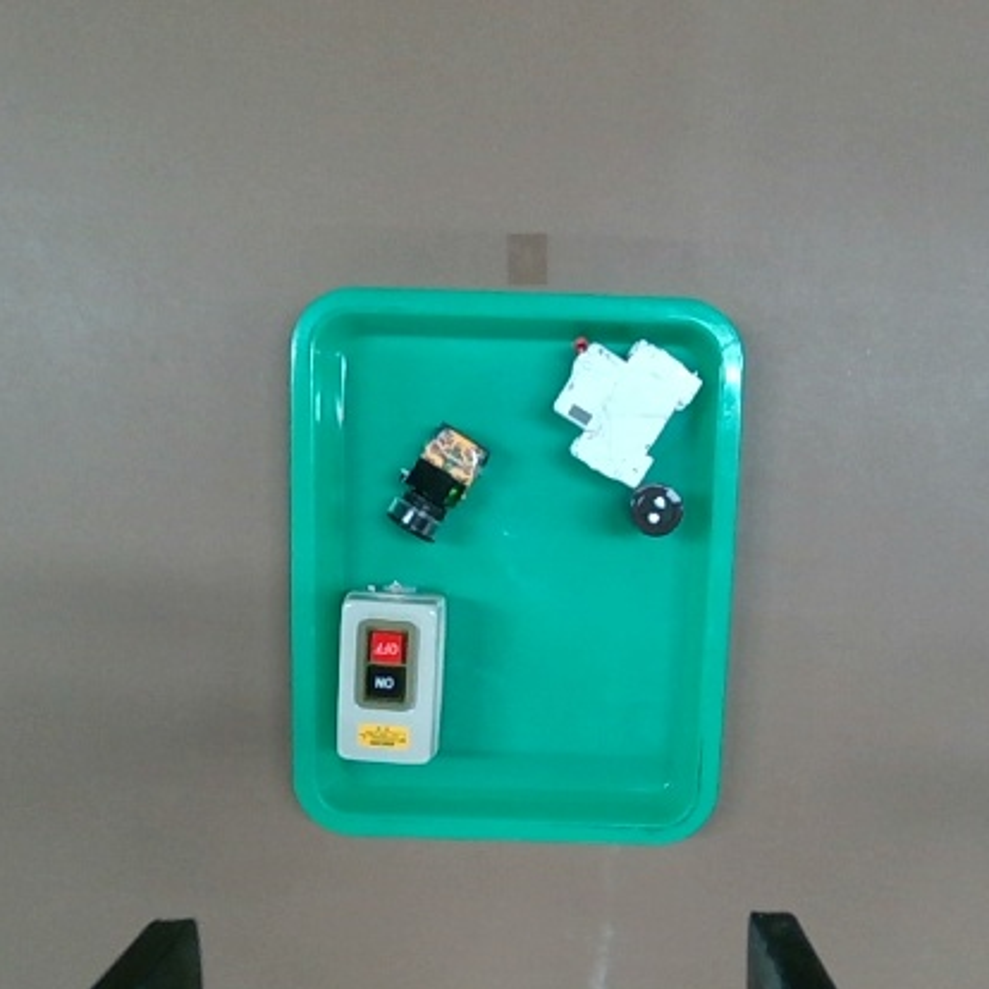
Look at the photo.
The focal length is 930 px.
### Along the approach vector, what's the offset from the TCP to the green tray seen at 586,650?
42.3 centimetres

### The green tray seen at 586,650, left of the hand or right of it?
Right

